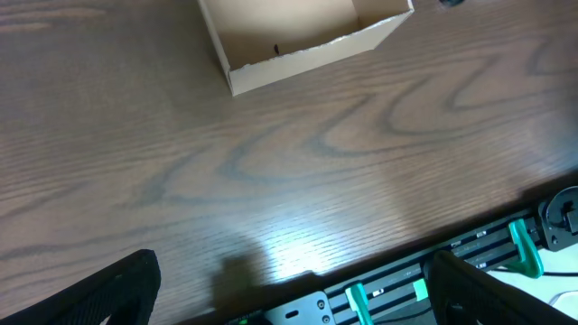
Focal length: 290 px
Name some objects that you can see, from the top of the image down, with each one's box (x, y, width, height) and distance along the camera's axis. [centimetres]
- open cardboard box: [199, 0, 215, 96]; 35.9 cm
- teal plastic clamp: [506, 219, 38, 60]; 37.5 cm
- teal plastic clamp: [345, 283, 28, 42]; 34.8 cm

